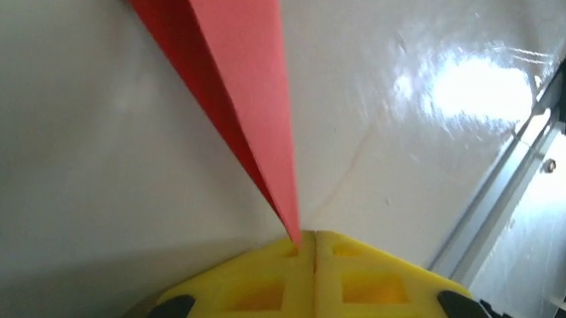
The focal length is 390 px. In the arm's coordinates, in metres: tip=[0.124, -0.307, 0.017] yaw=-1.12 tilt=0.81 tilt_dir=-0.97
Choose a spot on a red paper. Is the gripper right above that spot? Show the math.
Red paper: at (220, 18)
Spot straight below the gripper: (301, 242)
Offset right in the image ≈ -0.023 m
Offset up in the image ≈ 0.058 m
Image right, in the arm's axes = (cos(yaw), sin(yaw)) = (cos(-1.12), sin(-1.12)) = (0.436, -0.900)
Image up, in the arm's axes = (-sin(yaw), cos(yaw)) = (0.900, 0.436)
Move = offset right × image right + offset up × image up = -0.023 × (0.436, -0.900) + 0.058 × (0.900, 0.436) = (0.042, 0.046) m
Goal = tip + move = (0.124, -0.307) + (0.042, 0.046) = (0.166, -0.261) m
Length of the move = √(0.042² + 0.046²) = 0.062 m
Lined up (within 0.02 m)? 0.062 ≥ 0.02, so no
